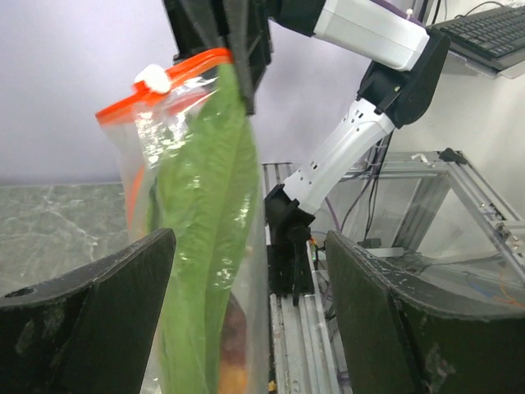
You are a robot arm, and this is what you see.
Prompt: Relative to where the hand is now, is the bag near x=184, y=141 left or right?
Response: Left.

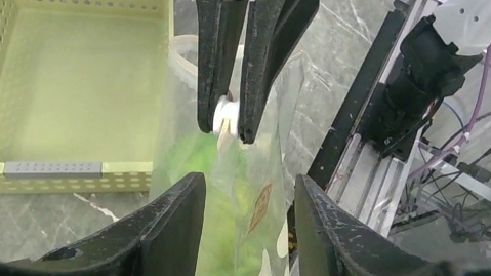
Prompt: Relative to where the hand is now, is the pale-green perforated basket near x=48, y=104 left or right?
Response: Left.

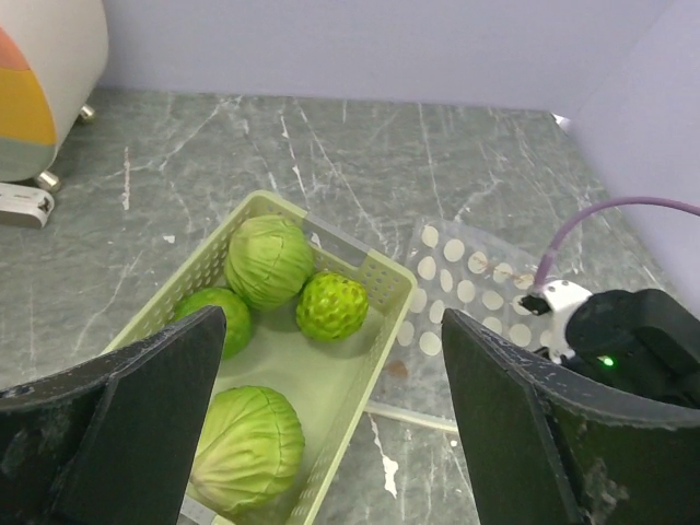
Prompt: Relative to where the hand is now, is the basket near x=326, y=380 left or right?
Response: Left.

